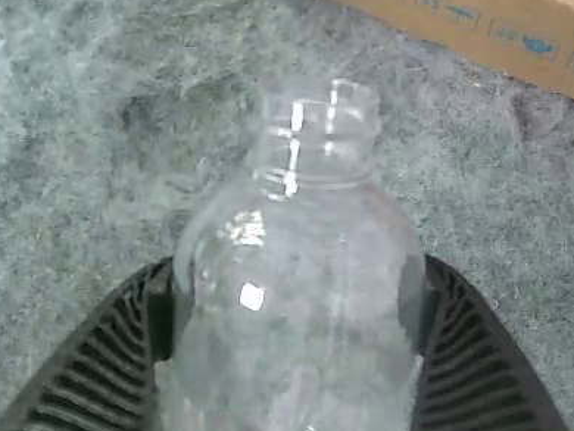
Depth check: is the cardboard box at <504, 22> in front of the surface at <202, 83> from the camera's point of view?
Yes.

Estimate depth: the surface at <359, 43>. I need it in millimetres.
231 mm.

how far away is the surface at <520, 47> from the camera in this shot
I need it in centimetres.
19.8 cm.

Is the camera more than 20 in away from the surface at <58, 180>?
No.

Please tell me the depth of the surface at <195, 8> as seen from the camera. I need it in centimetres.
23.9 cm.

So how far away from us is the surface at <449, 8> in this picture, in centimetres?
19.7 cm.

